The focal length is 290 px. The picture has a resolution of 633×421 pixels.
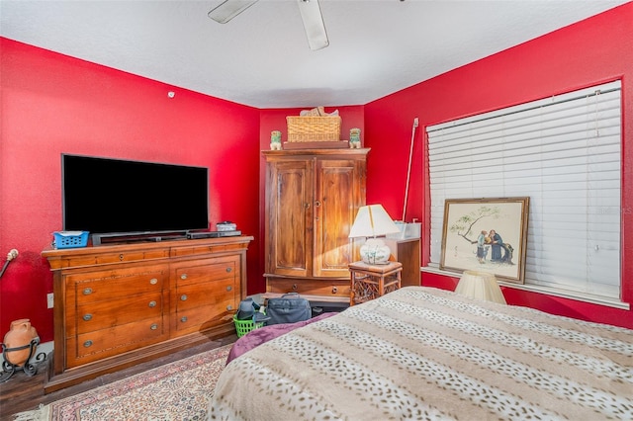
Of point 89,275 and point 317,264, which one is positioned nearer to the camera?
point 89,275

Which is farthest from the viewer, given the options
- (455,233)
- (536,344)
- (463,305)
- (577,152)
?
(455,233)

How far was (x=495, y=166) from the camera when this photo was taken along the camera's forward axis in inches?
96.8

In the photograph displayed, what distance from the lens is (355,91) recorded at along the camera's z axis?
3215mm

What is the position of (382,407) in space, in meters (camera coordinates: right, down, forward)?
(0.16, 0.49, 0.72)

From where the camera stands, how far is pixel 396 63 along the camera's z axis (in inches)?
103

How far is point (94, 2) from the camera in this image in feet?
6.04

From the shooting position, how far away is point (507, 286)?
7.55 ft

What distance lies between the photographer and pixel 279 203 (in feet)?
10.8

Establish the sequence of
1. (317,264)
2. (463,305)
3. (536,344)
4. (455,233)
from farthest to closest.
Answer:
1. (317,264)
2. (455,233)
3. (463,305)
4. (536,344)

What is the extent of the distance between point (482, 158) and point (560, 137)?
54 cm

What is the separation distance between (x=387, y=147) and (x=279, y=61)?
1492 mm

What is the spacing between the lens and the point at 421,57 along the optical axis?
2518 millimetres

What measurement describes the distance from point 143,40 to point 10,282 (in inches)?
83.8

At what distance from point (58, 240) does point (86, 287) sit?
379 millimetres

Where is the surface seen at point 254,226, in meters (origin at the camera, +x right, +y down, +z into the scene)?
(-0.79, 0.21, 3.74)

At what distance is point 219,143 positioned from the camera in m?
3.42

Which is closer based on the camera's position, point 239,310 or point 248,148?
point 239,310

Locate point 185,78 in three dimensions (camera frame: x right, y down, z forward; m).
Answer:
(-1.31, -1.32, 2.91)

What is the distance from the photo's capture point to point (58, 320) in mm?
1979

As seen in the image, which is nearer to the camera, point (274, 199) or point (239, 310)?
point (239, 310)

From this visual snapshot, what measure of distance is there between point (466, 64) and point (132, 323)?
358 cm

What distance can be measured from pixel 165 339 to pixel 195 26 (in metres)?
2.46
